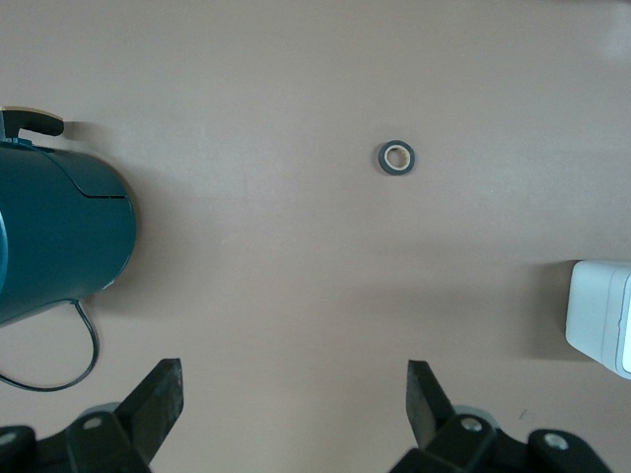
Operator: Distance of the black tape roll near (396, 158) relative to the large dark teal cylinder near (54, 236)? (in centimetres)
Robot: 46.5cm.
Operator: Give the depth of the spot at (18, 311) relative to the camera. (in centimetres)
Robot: 40.4cm.
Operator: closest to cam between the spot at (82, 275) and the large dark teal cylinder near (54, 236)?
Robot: The large dark teal cylinder near (54, 236).
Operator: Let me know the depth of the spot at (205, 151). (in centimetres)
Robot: 59.5cm.
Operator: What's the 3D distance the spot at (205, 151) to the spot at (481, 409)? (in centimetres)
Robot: 61.3cm.
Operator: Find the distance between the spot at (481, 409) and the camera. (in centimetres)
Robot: 62.7cm.
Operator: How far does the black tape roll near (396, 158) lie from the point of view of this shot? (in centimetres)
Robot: 59.3cm.
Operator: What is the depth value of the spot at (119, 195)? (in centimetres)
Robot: 56.8cm.
